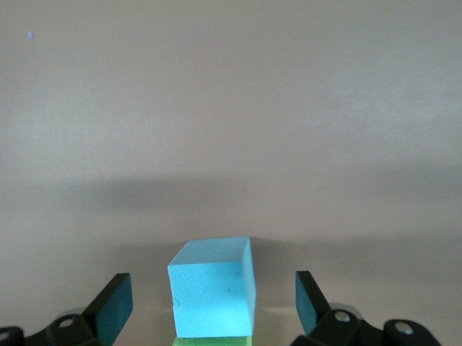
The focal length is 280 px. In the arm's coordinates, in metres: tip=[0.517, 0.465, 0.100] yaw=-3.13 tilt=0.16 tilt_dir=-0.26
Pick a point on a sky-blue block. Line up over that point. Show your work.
Sky-blue block: pixel (211, 273)
Going straight down, the gripper lands at: (236, 228)
Offset right in the picture ≈ -0.012 m
Offset up in the picture ≈ -0.017 m
Picture right, in the arm's axes = (cos(yaw), sin(yaw)) = (cos(-3.13), sin(-3.13)) = (-1.000, -0.012)
Picture up, in the arm's axes = (-sin(yaw), cos(yaw)) = (0.012, -1.000)
Move = offset right · picture right + offset up · picture up = -0.012 · (-1.000, -0.012) + (-0.017) · (0.012, -1.000) = (0.012, 0.017) m
Goal = tip + move = (0.517, 0.465) + (0.012, 0.017) = (0.529, 0.482) m
Distance to move = √(0.012² + 0.017²) = 0.021 m
Lined up before moving (within 0.02 m)? 0.021 ≥ 0.02, so no
